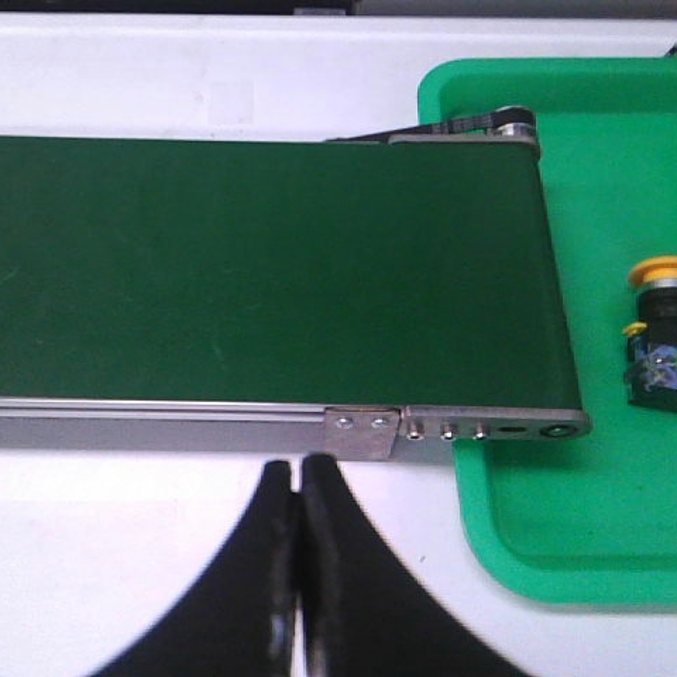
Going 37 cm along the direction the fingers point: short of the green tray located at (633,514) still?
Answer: no
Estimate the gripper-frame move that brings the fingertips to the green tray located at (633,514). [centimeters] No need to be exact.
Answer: 16 cm right / 14 cm down / 19 cm forward
